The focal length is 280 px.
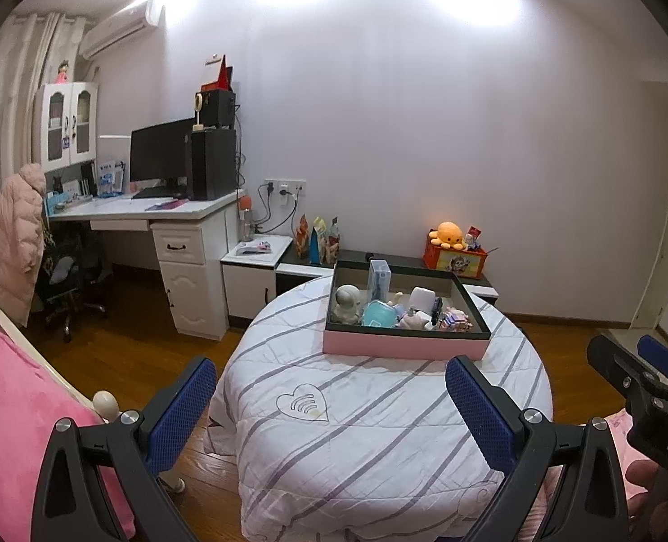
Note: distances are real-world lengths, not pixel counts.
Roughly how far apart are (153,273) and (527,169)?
9.109 feet

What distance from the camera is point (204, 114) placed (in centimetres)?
110.3

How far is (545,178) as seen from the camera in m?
1.302

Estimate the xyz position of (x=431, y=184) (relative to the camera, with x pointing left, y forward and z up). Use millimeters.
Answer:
(-549, 1438, 488)

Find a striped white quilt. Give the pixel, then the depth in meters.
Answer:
(380, 427), 0.300 meters

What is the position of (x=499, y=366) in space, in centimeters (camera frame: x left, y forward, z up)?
(-29.0, 40.0, -16.3)

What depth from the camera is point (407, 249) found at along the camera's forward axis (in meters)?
1.607

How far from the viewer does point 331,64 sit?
3.961ft

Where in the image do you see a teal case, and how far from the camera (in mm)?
[379, 314], 438 mm

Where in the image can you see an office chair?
(65, 278)

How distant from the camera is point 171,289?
1263 millimetres

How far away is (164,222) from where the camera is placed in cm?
109.9

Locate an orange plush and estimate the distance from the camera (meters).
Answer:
(448,236), 1.350 meters

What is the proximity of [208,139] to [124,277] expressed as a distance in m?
1.570

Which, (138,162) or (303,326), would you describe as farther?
(138,162)

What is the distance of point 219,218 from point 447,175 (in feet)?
4.077

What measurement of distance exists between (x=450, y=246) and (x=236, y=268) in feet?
3.624

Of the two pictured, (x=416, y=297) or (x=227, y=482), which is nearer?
(x=416, y=297)

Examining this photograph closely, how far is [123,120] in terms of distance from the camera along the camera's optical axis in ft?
4.515

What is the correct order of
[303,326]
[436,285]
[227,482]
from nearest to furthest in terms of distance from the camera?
[303,326], [436,285], [227,482]

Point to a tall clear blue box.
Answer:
(379, 278)

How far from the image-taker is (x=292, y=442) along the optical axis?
0.275 metres

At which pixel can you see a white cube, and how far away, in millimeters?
(422,296), 504 millimeters
